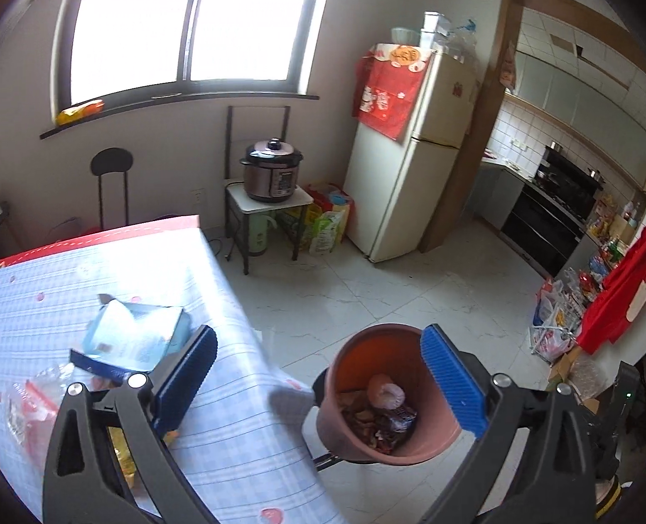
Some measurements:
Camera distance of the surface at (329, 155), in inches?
Approx. 65.1 in.
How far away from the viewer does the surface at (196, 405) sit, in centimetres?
Approx. 25.1 cm.
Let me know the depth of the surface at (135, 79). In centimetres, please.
Approx. 77.2 cm.
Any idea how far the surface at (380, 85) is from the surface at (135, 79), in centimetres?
Approx. 134.7 cm.
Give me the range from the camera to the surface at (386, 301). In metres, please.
Approx. 1.466 m.
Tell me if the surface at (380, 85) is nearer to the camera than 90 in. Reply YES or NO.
YES.
